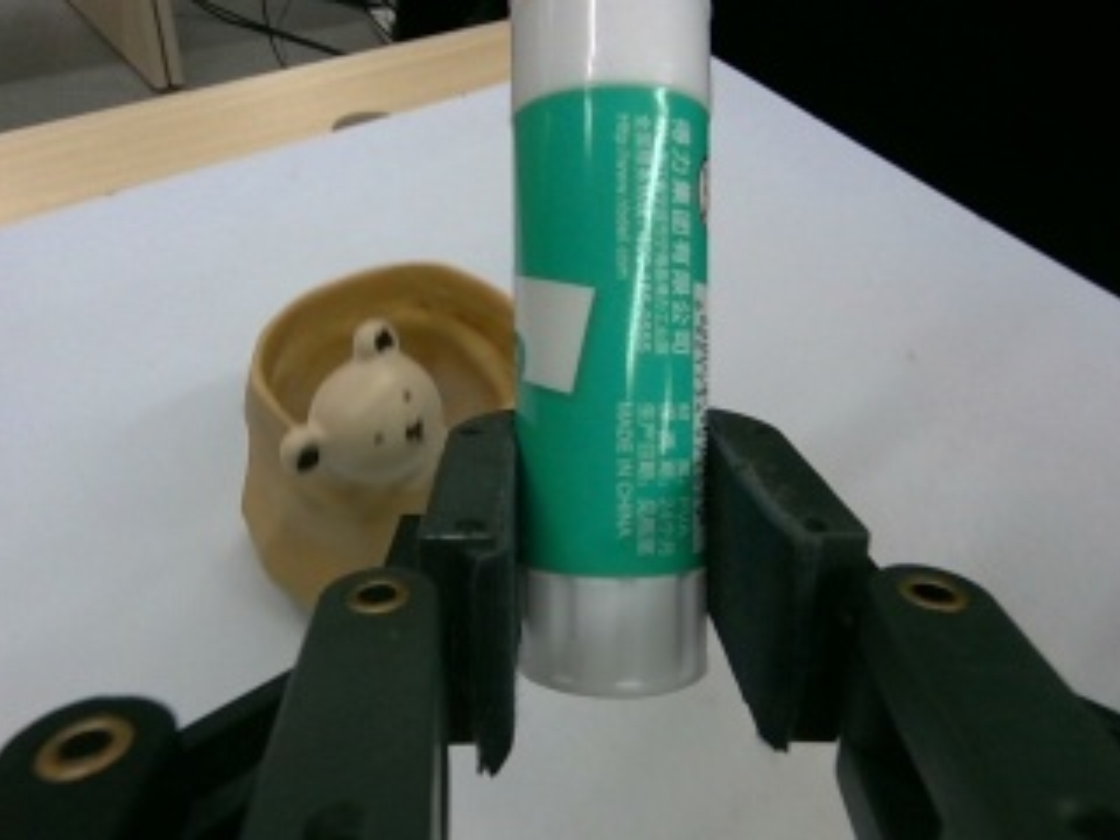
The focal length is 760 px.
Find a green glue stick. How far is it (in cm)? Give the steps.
Location: (610, 330)
Endpoints: (519, 348), (708, 348)
Size in the image = 708 − 519 = 189 px
True size ≈ 2.0 cm
Distance = focal length × true size ÷ size in the image = 760 × 2.0 ÷ 189 = 8.0 cm
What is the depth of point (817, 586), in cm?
6.7
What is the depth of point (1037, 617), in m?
0.276
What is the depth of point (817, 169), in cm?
45.6
